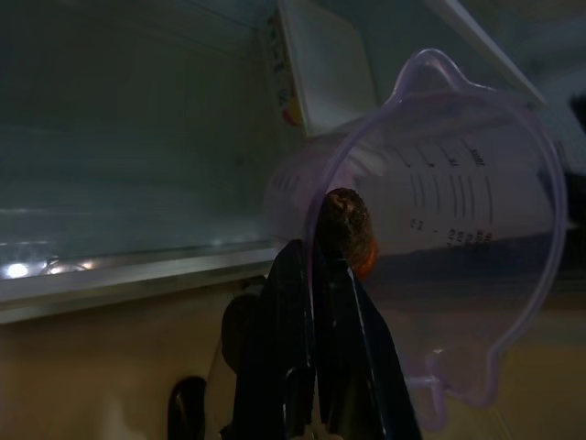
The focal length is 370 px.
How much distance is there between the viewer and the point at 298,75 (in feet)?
1.308

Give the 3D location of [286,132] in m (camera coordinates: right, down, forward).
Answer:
(-0.008, -0.098, 0.404)

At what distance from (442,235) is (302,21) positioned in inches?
13.83

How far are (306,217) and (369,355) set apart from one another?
0.044 m

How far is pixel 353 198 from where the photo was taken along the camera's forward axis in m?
0.117

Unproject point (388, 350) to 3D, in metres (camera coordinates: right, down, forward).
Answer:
(0.018, 0.024, 0.069)

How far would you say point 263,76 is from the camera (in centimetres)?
42.4

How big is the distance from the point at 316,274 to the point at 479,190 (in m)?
0.107

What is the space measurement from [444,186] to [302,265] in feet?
0.349

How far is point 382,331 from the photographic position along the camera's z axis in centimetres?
7.2

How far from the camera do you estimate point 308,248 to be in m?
0.091

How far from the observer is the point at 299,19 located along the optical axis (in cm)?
41.7

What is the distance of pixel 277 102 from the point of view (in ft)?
1.335

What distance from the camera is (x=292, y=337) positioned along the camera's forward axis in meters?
0.069

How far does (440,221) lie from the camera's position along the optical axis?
0.167 metres

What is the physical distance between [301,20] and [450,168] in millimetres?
336

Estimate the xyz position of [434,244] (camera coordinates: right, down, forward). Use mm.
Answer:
(65, 10, 168)
